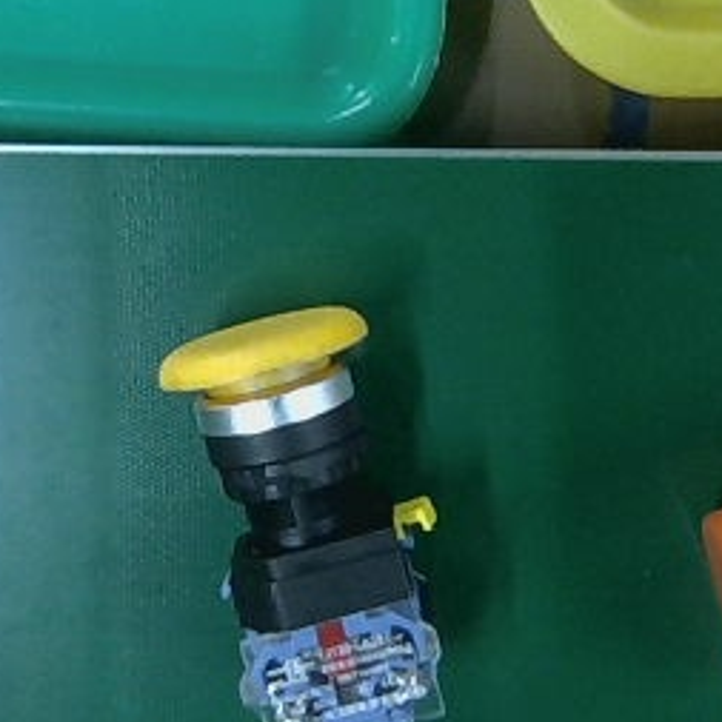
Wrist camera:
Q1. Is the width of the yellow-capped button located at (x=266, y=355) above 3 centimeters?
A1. No.

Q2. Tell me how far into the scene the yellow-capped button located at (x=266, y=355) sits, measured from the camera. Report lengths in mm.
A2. 228 millimeters.

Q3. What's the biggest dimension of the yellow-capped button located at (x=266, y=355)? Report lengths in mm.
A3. 37 millimeters.

